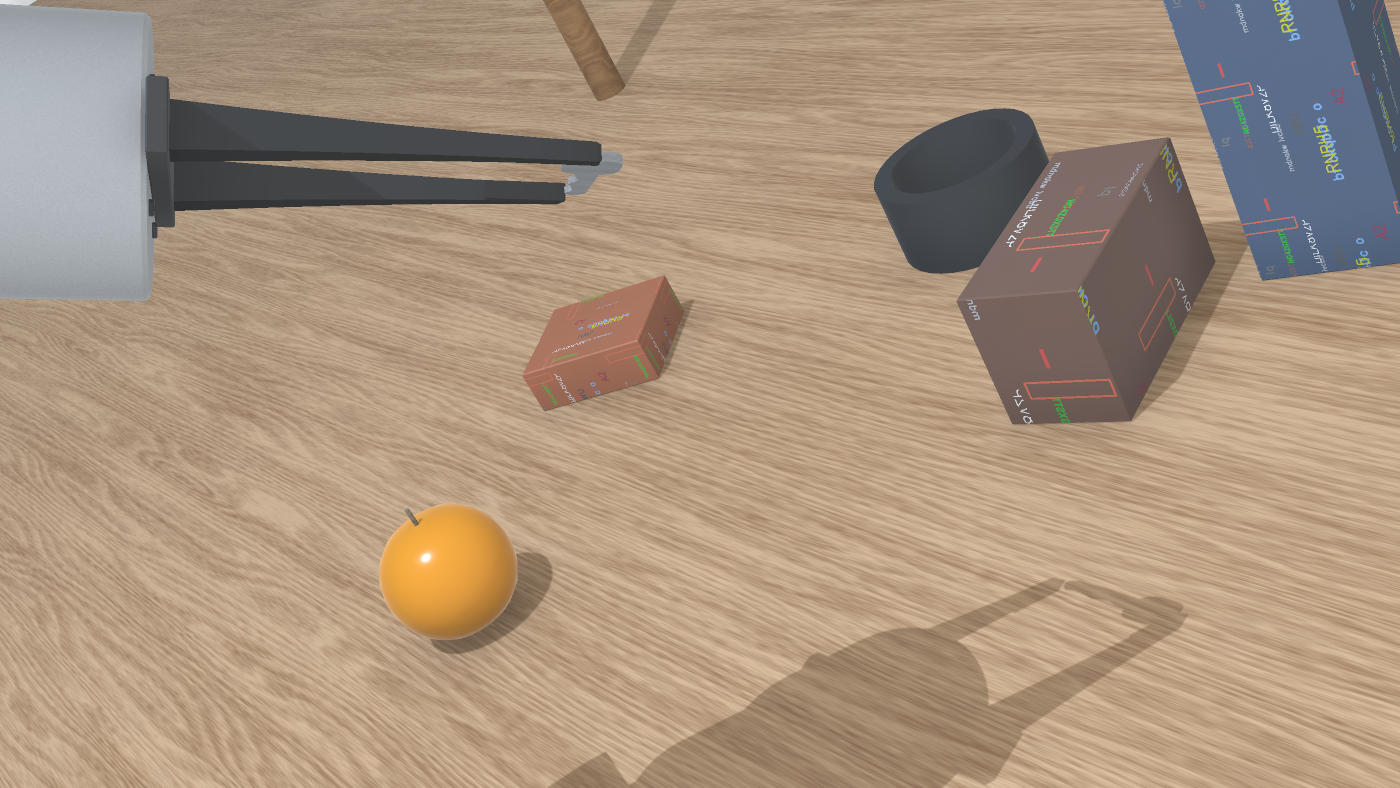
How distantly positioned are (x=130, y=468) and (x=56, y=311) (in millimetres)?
495

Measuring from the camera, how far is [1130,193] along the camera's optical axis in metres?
0.82

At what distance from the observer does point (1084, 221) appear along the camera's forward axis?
818 mm

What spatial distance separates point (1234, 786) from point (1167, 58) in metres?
0.60

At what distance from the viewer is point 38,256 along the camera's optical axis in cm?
49.0

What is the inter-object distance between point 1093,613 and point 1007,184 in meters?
0.32

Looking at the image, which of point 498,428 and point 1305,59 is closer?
point 1305,59

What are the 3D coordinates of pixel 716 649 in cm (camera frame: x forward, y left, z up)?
(81.0, -0.8, -11.8)

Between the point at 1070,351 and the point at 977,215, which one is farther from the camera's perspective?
the point at 977,215

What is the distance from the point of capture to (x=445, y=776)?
0.82 m

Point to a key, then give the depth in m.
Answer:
(591, 172), 0.550 m

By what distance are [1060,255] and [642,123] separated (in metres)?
0.67

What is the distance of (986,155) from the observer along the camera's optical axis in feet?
3.41

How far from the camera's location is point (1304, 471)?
727 mm

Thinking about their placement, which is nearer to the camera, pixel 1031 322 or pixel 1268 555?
pixel 1268 555

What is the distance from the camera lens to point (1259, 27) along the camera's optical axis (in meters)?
0.77

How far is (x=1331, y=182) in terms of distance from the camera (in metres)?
0.80

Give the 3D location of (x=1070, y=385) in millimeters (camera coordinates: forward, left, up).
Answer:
(811, -171, 4)
